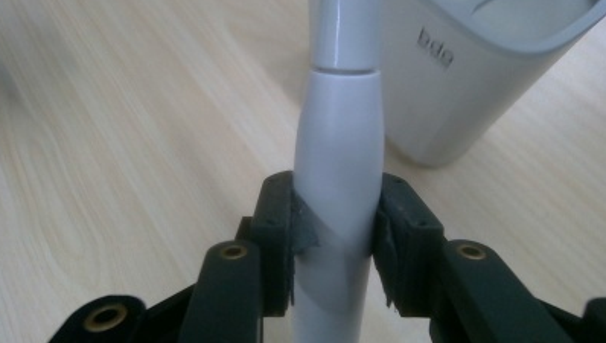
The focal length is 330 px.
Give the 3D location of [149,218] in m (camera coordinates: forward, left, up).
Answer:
(0.215, 0.100, -0.031)

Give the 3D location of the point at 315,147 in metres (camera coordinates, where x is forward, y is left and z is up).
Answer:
(0.082, -0.003, 0.006)

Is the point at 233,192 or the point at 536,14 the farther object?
the point at 233,192

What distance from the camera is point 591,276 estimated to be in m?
0.201

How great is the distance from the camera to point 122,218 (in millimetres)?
215

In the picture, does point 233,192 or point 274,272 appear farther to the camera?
point 233,192

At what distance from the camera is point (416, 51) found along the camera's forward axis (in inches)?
6.31

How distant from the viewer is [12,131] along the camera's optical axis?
0.241m

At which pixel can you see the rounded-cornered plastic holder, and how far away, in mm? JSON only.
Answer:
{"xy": [466, 76], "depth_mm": 147}

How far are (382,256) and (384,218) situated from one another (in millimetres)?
10

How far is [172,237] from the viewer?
210mm

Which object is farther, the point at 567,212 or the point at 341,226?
the point at 567,212

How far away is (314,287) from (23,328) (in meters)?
0.198

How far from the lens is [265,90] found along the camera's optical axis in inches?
10.07

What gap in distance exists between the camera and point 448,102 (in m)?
0.166

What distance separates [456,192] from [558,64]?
0.150 meters

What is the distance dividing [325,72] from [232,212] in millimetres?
157

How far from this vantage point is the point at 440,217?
0.216 metres
